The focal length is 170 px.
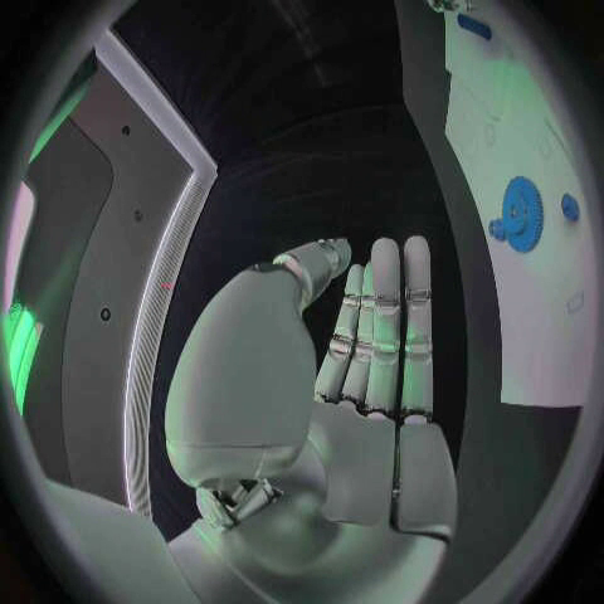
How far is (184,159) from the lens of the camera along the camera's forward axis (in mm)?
1090

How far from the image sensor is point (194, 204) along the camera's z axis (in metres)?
1.198

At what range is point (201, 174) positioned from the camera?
1183 millimetres

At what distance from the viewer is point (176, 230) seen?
1.152 m

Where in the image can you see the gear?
[519, 212]

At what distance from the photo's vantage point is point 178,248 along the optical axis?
1.184m
